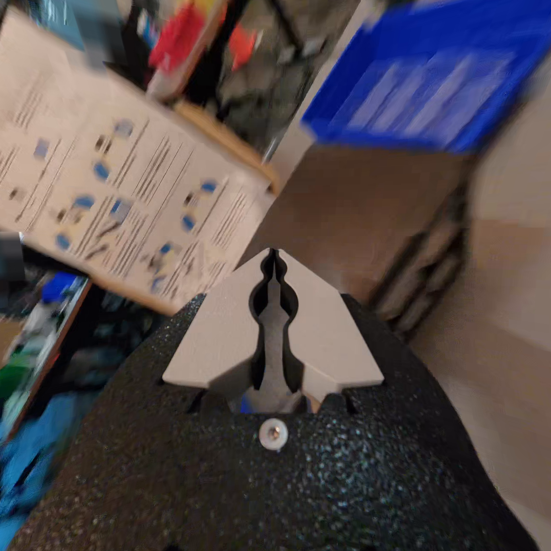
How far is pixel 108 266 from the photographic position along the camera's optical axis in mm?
408

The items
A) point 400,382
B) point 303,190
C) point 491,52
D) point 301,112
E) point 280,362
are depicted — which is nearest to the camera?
point 400,382

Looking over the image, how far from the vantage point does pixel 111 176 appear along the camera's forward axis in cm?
38.3

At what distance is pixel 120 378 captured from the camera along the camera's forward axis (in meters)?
0.07

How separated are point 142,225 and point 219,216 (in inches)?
5.33

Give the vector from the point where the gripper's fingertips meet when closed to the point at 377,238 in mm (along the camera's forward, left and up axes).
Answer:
(28, -80, 15)

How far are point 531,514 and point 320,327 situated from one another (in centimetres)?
34.8

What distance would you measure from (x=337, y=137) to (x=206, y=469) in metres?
0.50

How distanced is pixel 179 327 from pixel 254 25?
4.20 m

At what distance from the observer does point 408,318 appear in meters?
0.29

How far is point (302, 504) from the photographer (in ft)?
0.13

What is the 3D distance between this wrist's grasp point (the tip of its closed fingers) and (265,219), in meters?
0.12

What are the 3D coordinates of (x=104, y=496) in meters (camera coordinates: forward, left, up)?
(0.041, 0.031, -0.040)

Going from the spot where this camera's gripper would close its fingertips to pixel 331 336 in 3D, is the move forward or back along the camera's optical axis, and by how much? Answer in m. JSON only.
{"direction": "back", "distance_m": 0.075}

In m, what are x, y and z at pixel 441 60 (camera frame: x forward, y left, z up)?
(0.394, -0.283, 0.367)

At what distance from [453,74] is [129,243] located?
61.4 centimetres

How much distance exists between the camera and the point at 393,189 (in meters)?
0.18

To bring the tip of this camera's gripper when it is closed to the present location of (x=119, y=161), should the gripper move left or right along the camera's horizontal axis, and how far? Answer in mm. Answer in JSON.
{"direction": "left", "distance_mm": 257}

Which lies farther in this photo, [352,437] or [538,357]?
[538,357]

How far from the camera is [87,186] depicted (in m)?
0.38

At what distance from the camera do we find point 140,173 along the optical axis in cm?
39.1

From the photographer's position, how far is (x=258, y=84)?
236.0cm

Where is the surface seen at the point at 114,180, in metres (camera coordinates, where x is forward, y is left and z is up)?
(0.385, 0.268, 0.157)

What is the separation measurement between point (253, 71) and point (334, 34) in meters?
1.02

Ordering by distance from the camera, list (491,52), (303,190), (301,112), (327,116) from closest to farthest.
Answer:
(303,190) → (491,52) → (327,116) → (301,112)

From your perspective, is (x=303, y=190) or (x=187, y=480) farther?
(x=303, y=190)

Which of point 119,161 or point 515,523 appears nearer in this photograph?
point 515,523
